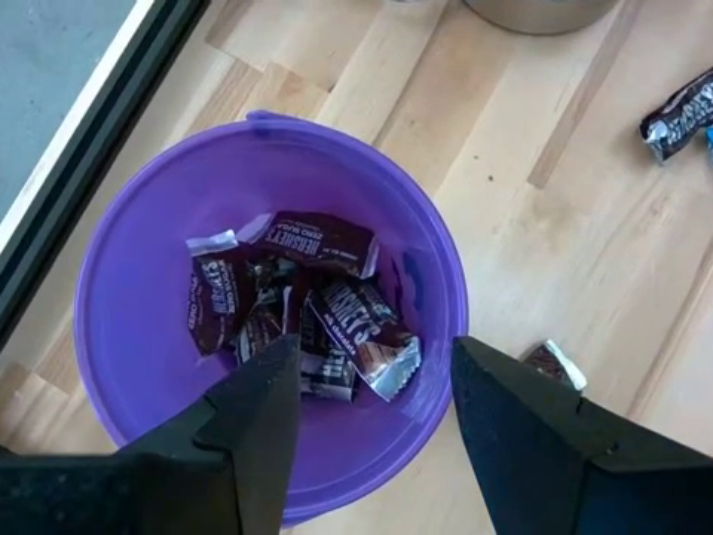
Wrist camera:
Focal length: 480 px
Question: Find the distance between the purple basket at pixel (138, 254) and the camera. [centimetres] Use a full sentence.
Answer: Relative to the camera, the purple basket at pixel (138, 254) sits at a depth of 20 centimeters.

Question: From where this photo was taken, how far away is the spot at pixel (459, 388), in centimetres? Use a full sentence.
Answer: The spot at pixel (459, 388) sits 10 centimeters from the camera.

Question: Which is closer to where the photo was taken from, the spot at pixel (560, 61) or the spot at pixel (263, 448)? Use a full sentence.
Answer: In this photo, of the spot at pixel (560, 61) and the spot at pixel (263, 448), the one closer to the camera is the spot at pixel (263, 448).

Question: Estimate the camera's range to the spot at pixel (343, 130). [centimetres] Use a full sentence.
Answer: The spot at pixel (343, 130) is at a depth of 30 centimeters.

Question: Depth estimate for the spot at pixel (254, 476), please. [centimetres] Use a full sentence.
Answer: The spot at pixel (254, 476) appears at a camera distance of 7 centimeters.

Question: Where along the depth axis is the spot at pixel (296, 51), counting from the camera, in centimetres? Use a full sentence.
Answer: Measured from the camera, the spot at pixel (296, 51) is 30 centimeters away.

Question: What's the camera depth reading for the spot at pixel (577, 406), in centimetres? Use a full sentence.
Answer: The range from the camera to the spot at pixel (577, 406) is 7 centimeters.

